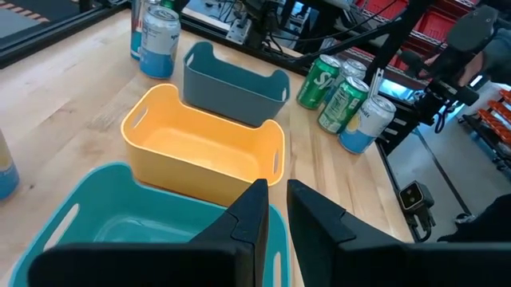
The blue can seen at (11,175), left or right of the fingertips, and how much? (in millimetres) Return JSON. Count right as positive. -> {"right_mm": -270}
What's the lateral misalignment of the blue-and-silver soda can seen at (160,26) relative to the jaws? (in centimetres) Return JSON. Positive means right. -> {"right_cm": -18}
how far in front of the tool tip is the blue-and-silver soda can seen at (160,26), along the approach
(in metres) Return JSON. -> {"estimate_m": 0.40}
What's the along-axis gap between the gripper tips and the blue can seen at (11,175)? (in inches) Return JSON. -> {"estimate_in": 6}
